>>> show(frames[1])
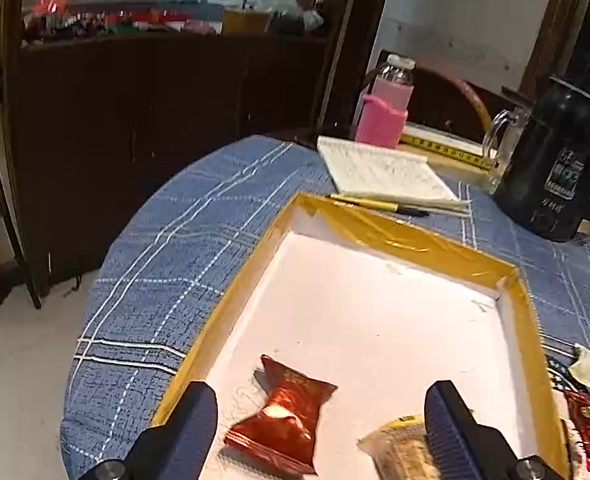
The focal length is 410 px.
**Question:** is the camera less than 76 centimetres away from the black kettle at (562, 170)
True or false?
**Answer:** true

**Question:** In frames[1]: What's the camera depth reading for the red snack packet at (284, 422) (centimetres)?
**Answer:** 19.9

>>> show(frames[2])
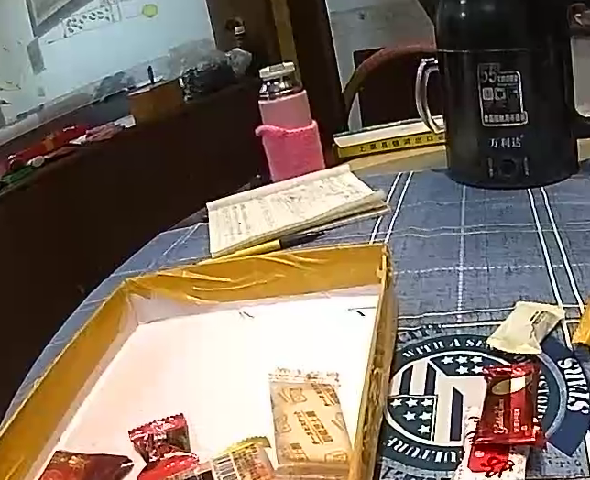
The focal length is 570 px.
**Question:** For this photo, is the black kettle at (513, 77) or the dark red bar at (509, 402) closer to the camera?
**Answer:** dark red bar

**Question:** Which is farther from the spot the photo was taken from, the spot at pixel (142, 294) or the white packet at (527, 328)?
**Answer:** spot at pixel (142, 294)

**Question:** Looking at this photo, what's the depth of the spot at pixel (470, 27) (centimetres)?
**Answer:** 55.2

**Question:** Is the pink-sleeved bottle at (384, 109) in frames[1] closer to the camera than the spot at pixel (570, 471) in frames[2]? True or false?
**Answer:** false

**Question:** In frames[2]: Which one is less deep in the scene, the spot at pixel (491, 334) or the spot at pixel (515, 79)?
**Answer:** spot at pixel (491, 334)

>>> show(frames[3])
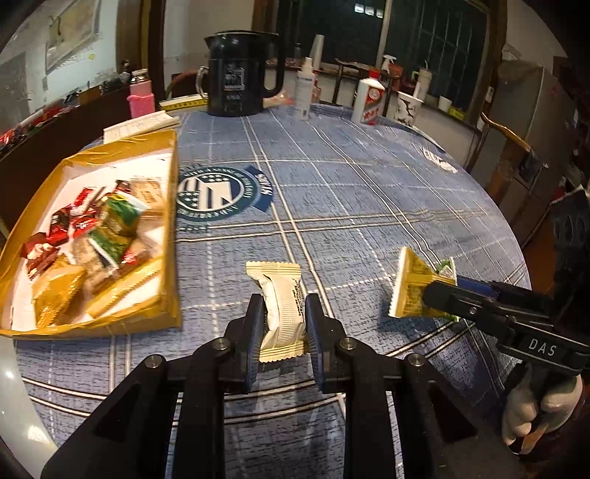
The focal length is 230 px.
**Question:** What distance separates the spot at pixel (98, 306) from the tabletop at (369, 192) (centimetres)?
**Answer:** 34.0

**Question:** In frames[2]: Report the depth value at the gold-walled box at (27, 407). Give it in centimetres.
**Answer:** 33.6

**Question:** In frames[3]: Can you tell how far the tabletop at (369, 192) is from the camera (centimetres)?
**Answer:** 30.4

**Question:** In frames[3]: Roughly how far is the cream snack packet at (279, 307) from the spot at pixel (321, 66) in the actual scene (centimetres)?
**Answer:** 176.9

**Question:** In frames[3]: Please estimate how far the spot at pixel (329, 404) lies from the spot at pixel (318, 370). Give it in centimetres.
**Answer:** 7.7

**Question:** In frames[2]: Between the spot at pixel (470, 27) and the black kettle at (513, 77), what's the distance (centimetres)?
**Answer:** 7.0

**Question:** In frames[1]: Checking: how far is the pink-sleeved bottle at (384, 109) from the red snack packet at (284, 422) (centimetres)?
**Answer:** 59.4

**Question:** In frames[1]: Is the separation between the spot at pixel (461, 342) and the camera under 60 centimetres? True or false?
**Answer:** true

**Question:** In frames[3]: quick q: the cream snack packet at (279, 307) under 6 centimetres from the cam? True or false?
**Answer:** false

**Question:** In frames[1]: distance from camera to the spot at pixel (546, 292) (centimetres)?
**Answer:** 42.0

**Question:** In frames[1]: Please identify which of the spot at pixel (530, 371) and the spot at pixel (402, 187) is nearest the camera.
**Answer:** spot at pixel (530, 371)

